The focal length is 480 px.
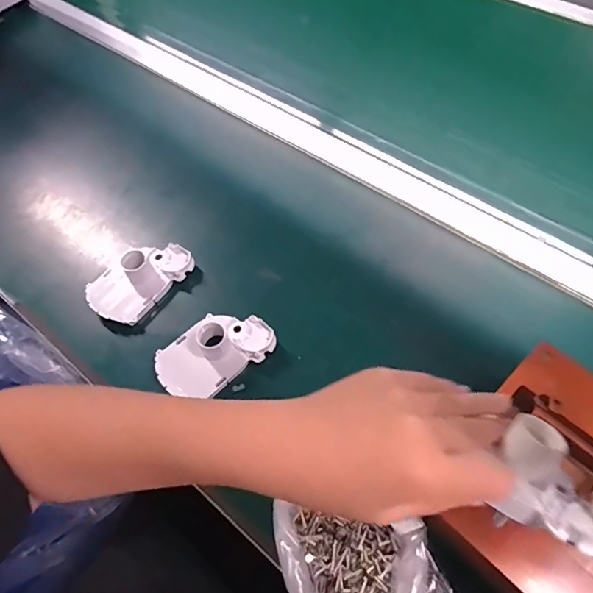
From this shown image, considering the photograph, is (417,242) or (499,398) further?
(417,242)

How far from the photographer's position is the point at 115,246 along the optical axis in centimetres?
52.5

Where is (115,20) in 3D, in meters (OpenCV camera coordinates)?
(-0.529, -0.810, 1.409)

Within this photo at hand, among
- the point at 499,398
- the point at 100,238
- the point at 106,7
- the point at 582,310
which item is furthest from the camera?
the point at 106,7

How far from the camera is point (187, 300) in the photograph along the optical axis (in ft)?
1.56

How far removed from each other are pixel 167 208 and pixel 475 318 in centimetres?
34.8

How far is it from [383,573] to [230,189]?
0.40m

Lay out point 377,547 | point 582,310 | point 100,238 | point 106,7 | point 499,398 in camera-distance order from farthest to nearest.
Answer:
point 106,7, point 100,238, point 582,310, point 377,547, point 499,398

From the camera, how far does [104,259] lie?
516 millimetres

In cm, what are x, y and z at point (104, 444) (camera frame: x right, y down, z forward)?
(-11.6, 8.9, 29.0)

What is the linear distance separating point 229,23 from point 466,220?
119.8 centimetres

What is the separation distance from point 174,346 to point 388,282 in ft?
0.70

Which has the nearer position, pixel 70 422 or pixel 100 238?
pixel 70 422

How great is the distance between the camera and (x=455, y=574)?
33.4 centimetres

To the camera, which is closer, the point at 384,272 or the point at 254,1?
the point at 384,272

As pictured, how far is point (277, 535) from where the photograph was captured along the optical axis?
1.079 feet

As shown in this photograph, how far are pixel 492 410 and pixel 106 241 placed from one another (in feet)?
1.40

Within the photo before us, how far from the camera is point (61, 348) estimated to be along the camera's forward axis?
0.46 meters

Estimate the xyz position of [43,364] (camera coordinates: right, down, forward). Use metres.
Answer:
(-0.237, 0.064, 0.450)

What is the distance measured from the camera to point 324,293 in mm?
464

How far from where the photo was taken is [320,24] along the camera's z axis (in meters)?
1.35

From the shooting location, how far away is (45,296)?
492mm

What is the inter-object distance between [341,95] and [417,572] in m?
1.53
